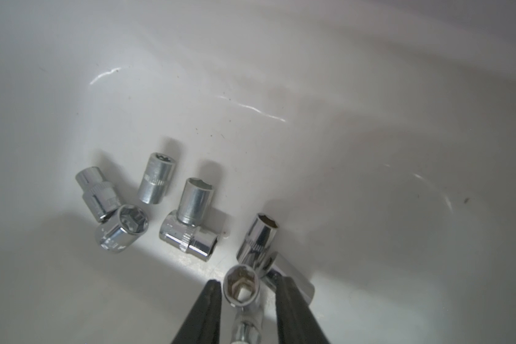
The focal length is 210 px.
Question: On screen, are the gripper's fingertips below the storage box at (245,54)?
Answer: yep

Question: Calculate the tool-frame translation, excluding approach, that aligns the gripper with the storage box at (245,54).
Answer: 0.2 cm right; 8.8 cm up

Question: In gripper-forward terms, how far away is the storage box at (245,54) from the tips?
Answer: 5.4 cm

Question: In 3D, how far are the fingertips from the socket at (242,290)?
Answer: 0.2 cm

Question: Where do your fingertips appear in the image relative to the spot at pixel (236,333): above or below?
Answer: above

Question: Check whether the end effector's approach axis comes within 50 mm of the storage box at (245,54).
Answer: nope

